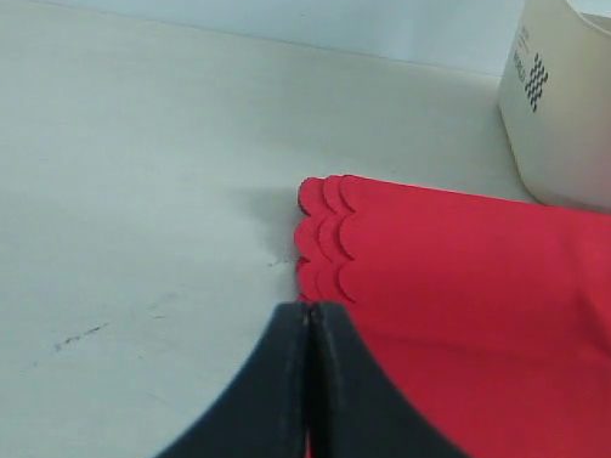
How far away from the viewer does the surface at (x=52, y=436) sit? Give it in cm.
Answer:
~27.6 cm
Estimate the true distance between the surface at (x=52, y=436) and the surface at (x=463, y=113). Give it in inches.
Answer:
~17.6 in
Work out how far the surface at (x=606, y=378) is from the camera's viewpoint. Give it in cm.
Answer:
~33.5 cm
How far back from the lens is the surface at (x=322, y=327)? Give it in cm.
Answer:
~10.4 cm
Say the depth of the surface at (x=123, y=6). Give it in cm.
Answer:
~63.1 cm
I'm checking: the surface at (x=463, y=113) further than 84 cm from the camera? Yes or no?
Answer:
no
